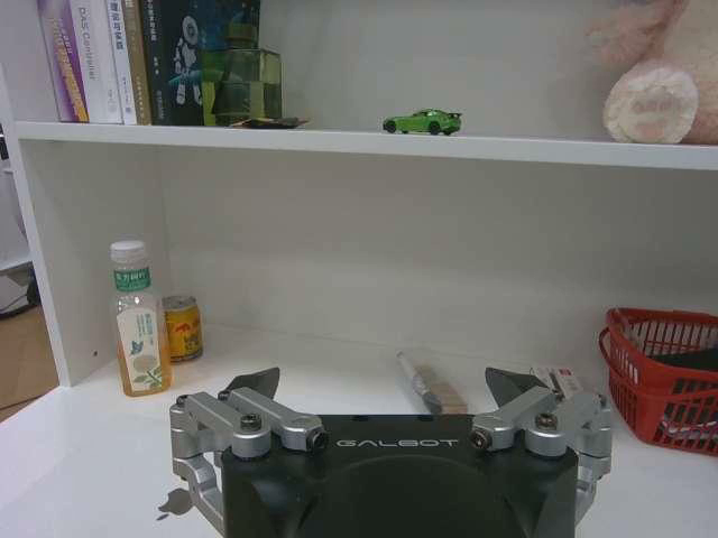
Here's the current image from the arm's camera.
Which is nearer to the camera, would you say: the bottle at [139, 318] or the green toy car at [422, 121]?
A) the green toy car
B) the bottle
A)
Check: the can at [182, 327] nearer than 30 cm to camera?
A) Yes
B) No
B)
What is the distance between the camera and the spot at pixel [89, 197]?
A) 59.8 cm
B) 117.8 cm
A)
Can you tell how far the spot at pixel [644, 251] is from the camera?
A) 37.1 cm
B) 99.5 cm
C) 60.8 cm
C)
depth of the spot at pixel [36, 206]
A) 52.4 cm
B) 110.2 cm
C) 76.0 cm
A)
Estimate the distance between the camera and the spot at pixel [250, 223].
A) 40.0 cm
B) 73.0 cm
B)
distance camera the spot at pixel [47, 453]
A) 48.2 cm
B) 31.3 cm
A)
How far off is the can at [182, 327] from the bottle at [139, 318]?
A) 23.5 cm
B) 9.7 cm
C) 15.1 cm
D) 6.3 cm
B)
